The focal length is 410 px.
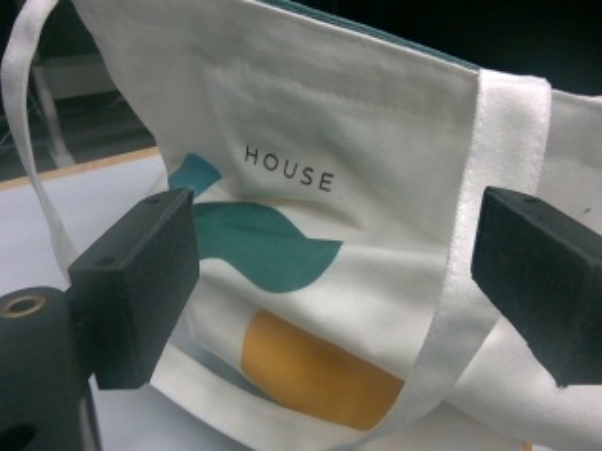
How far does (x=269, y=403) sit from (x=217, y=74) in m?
0.171

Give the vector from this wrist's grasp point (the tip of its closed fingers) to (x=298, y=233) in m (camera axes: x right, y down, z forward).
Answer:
(-0.009, 0.009, 0.110)

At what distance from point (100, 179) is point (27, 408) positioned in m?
0.427

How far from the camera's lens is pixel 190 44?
8.33 inches

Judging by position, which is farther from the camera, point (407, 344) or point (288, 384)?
point (288, 384)

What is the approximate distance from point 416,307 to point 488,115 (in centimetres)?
8.7

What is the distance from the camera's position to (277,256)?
20.3 cm

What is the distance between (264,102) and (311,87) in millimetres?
29

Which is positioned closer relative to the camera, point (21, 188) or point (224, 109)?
point (224, 109)

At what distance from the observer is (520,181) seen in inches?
5.13

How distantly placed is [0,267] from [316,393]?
277mm

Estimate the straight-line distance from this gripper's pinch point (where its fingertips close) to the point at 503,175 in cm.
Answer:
6.5

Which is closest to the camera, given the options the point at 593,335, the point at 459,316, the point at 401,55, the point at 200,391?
the point at 593,335

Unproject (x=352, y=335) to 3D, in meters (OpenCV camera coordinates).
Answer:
(0.023, 0.048, 0.179)

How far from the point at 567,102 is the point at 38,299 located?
173 millimetres

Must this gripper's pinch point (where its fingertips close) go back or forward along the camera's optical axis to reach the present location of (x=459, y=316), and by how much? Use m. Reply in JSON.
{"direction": "forward", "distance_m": 0.020}

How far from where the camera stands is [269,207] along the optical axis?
23.3 cm

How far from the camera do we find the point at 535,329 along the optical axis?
0.275 ft

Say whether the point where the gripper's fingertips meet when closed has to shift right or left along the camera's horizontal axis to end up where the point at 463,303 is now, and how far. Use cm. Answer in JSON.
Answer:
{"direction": "right", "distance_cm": 4.4}

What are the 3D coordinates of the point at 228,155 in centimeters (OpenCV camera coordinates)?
(-4.2, -4.1, 23.9)

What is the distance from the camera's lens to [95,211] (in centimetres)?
38.9

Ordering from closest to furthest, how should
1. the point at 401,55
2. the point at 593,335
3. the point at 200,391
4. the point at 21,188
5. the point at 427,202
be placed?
the point at 593,335, the point at 401,55, the point at 427,202, the point at 200,391, the point at 21,188

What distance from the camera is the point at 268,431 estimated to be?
201 millimetres

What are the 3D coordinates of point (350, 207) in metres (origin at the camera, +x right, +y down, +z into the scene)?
(0.027, -0.009, 0.216)

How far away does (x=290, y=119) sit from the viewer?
0.666ft

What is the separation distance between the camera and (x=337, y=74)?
0.177m

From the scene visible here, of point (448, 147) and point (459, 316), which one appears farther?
point (448, 147)
